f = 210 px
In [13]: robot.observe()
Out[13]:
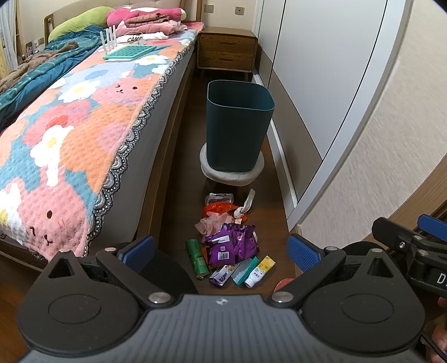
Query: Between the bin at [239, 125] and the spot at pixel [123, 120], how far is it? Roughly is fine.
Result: 356 millimeters
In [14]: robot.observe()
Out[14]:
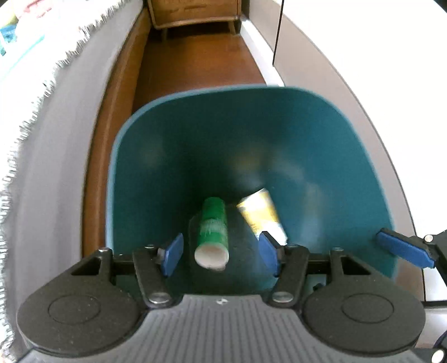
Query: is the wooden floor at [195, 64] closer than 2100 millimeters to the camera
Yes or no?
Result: yes
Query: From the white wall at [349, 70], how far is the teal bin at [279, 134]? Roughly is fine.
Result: 276 millimeters
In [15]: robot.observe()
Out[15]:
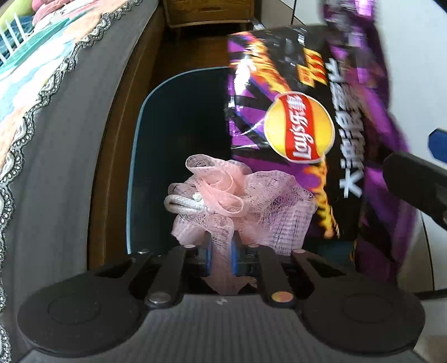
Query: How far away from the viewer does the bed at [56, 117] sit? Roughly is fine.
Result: 214 millimeters
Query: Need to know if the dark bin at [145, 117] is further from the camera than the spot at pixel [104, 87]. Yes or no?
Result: no
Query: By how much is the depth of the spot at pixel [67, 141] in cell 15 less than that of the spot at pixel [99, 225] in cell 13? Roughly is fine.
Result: 82 millimeters
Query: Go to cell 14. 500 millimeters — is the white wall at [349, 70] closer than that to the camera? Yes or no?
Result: yes
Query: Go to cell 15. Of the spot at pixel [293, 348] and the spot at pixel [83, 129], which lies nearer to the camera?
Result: the spot at pixel [293, 348]
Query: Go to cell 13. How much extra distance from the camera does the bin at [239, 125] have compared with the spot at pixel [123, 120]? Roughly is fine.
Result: 164 millimeters
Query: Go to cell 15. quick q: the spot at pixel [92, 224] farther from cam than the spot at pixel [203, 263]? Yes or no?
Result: yes
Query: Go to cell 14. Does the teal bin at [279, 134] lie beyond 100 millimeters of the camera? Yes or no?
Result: yes
